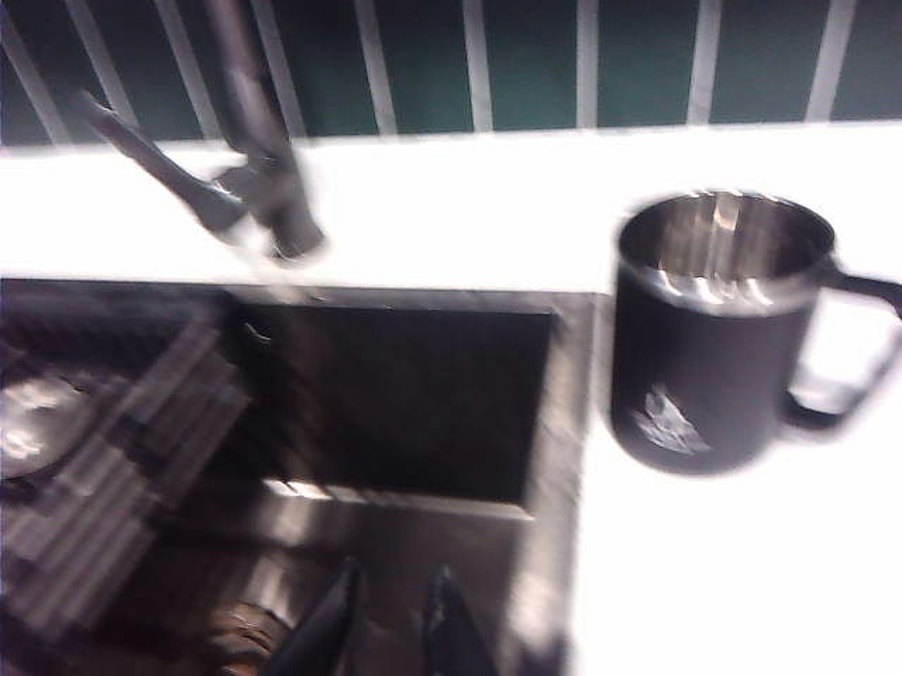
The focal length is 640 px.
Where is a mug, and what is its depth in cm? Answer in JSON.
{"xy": [716, 330], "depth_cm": 23.3}
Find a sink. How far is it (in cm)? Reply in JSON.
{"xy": [408, 395], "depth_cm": 46.8}
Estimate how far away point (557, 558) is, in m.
0.266
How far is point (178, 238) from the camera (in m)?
0.540
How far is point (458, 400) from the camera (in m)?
0.459
